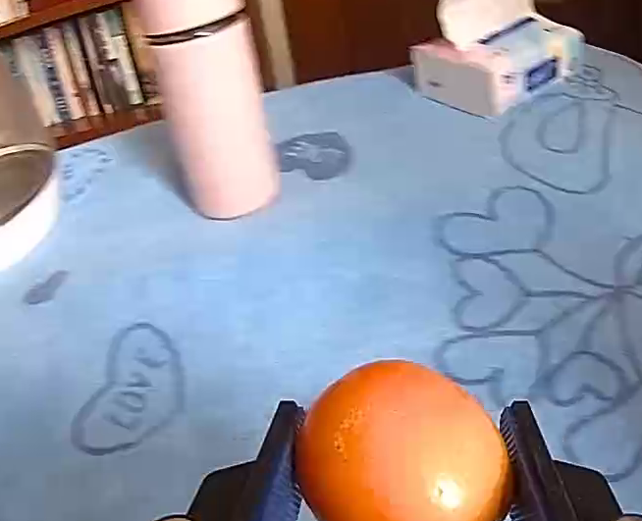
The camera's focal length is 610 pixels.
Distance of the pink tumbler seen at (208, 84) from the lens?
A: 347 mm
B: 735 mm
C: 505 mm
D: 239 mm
A
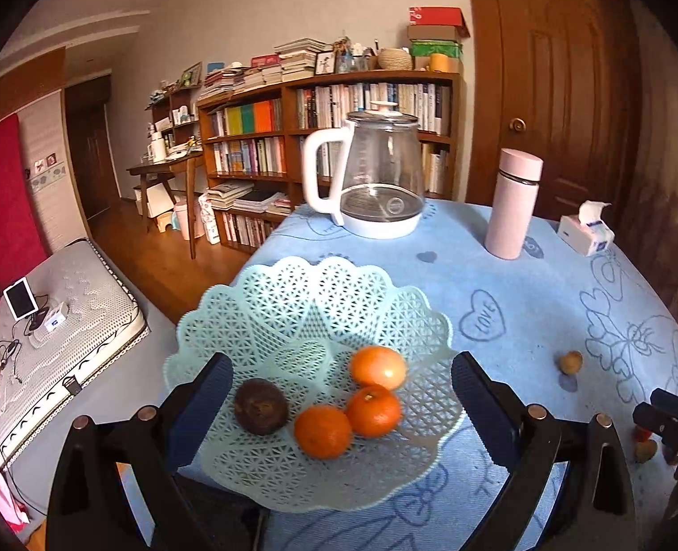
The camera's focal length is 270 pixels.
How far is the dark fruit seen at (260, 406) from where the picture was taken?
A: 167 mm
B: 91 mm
A
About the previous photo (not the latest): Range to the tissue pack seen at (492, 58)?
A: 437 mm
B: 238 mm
A
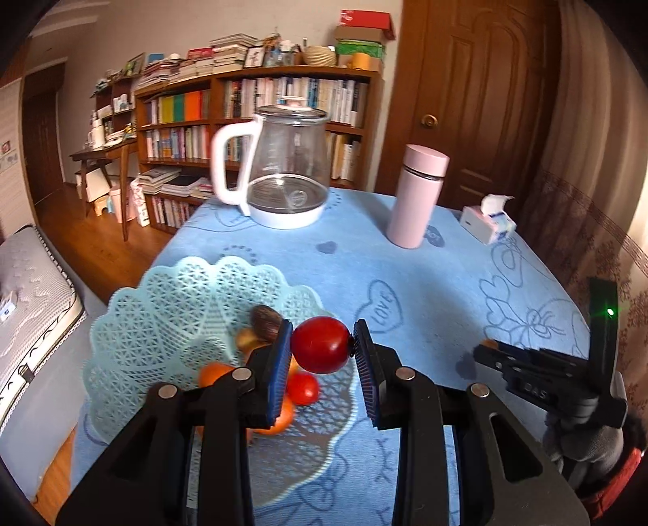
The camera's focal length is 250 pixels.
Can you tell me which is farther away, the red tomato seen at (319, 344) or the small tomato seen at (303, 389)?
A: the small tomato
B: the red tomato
A
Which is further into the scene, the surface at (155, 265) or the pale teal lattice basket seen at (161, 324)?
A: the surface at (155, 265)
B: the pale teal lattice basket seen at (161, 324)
A
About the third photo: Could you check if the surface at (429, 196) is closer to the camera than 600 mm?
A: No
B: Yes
B
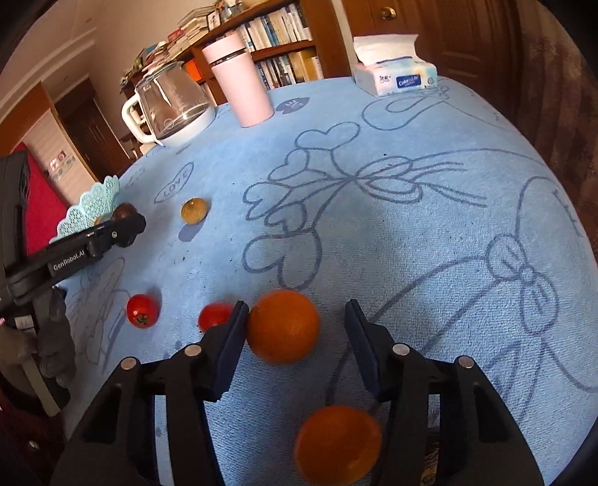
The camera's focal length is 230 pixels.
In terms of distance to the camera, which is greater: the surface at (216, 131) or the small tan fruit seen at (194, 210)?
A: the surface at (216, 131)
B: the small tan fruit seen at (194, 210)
A
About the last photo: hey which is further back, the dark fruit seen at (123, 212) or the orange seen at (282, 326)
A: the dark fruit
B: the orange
A
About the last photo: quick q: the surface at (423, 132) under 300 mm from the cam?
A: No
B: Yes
B
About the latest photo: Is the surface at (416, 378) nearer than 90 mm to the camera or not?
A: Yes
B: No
A
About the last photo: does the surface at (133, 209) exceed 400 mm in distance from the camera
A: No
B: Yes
A
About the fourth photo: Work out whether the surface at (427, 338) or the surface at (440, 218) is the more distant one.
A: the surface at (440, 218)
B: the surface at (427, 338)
A
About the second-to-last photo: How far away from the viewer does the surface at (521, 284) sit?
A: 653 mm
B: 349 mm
B
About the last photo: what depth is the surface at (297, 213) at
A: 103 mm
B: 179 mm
B
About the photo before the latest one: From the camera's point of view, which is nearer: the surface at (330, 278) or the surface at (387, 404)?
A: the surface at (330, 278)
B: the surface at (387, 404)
B
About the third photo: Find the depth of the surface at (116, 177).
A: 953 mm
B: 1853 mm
B
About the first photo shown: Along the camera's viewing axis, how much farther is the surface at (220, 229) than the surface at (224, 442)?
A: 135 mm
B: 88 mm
A
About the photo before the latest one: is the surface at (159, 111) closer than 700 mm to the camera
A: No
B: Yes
A
